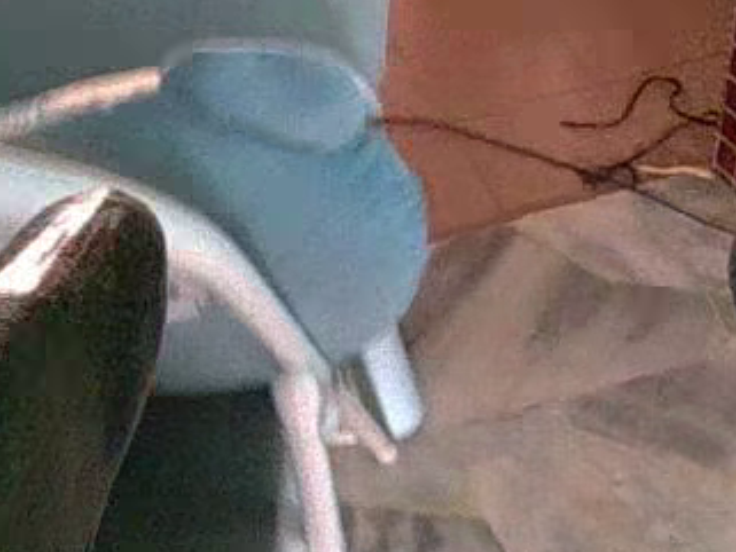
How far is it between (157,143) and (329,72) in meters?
0.08

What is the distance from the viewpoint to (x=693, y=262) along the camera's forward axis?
118.3 cm

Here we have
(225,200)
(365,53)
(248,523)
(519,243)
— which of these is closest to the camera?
(225,200)

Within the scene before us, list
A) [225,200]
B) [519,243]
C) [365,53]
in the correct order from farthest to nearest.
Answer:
[519,243]
[365,53]
[225,200]

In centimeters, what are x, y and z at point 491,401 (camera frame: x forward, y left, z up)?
(107.9, -14.3, -14.7)

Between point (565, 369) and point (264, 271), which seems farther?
point (565, 369)

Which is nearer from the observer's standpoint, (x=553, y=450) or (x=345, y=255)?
(x=345, y=255)

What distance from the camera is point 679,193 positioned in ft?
4.18

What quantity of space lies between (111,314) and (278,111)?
0.30 m

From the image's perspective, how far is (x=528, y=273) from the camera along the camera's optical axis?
3.988 feet

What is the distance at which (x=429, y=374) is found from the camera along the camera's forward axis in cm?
112.2

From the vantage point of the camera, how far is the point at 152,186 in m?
0.38

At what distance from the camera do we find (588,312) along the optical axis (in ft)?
3.78

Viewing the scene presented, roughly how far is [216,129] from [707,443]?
0.80 metres

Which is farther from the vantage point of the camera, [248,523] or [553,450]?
[553,450]

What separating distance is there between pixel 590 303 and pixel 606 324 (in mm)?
39

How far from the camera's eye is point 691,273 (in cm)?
117.1

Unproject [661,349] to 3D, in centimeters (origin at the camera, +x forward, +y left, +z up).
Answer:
(109.5, -34.9, -8.7)

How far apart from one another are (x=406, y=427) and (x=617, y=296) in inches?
12.96

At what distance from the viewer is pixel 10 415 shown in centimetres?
6.7

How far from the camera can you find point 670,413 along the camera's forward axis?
1033mm

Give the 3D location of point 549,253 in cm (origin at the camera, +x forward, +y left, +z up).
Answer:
(123.6, -24.4, 3.1)

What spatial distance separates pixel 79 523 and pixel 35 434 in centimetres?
1.3
